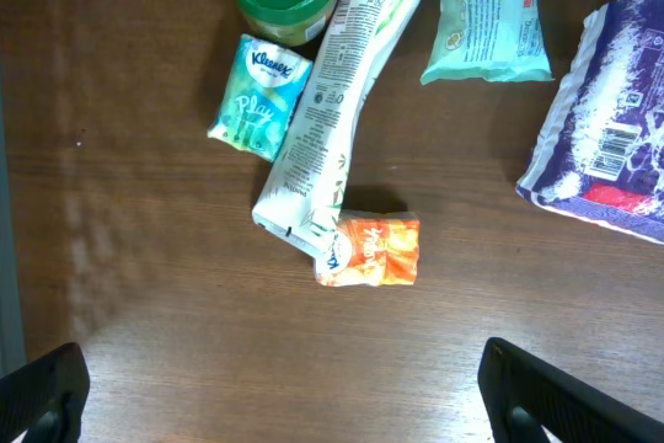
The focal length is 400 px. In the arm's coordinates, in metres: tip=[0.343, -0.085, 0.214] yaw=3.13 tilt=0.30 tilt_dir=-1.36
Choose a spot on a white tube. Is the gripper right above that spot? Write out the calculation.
White tube: pixel (300, 201)
Spot straight below the gripper: (304, 228)
Error right in the image ~ -0.002 m
Error up in the image ~ 0.019 m
Image right, in the arm's axes = (cos(yaw), sin(yaw)) = (cos(3.13), sin(3.13)) = (-1.000, 0.012)
Image up, in the arm's axes = (-sin(yaw), cos(yaw)) = (-0.012, -1.000)
Move = error right * image right + error up * image up = -0.002 * (-1.000, 0.012) + 0.019 * (-0.012, -1.000) = (0.002, -0.019) m
New position = tip + move = (0.343, -0.085) + (0.002, -0.019) = (0.345, -0.104) m
Distance to move = sqrt(0.002**2 + (-0.019)**2) = 0.019 m
Lined up (within 0.02 m)? 0.019 < 0.02, so yes
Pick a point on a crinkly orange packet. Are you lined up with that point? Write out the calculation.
Crinkly orange packet: pixel (371, 259)
Spot straight below the gripper: (304, 228)
Error right in the image ~ 0.050 m
Error up in the image ~ -0.024 m
Image right, in the arm's axes = (cos(yaw), sin(yaw)) = (cos(3.13), sin(3.13)) = (-1.000, 0.012)
Image up, in the arm's axes = (-sin(yaw), cos(yaw)) = (-0.012, -1.000)
Move = error right * image right + error up * image up = 0.050 * (-1.000, 0.012) + (-0.024) * (-0.012, -1.000) = (-0.050, 0.025) m
New position = tip + move = (0.343, -0.085) + (-0.050, 0.025) = (0.293, -0.060) m
Distance to move = sqrt((-0.050)**2 + 0.025**2) = 0.056 m
Lined up (within 0.02 m)? 0.056 >= 0.02, so no
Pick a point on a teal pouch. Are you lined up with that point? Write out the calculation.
Teal pouch: pixel (488, 47)
Spot straight below the gripper: (304, 228)
Error right in the image ~ 0.112 m
Error up in the image ~ 0.117 m
Image right, in the arm's axes = (cos(yaw), sin(yaw)) = (cos(3.13), sin(3.13)) = (-1.000, 0.012)
Image up, in the arm's axes = (-sin(yaw), cos(yaw)) = (-0.012, -1.000)
Move = error right * image right + error up * image up = 0.112 * (-1.000, 0.012) + 0.117 * (-0.012, -1.000) = (-0.113, -0.116) m
New position = tip + move = (0.343, -0.085) + (-0.113, -0.116) = (0.230, -0.201) m
Distance to move = sqrt((-0.113)**2 + (-0.116)**2) = 0.162 m
Lined up (within 0.02 m)? 0.162 >= 0.02, so no
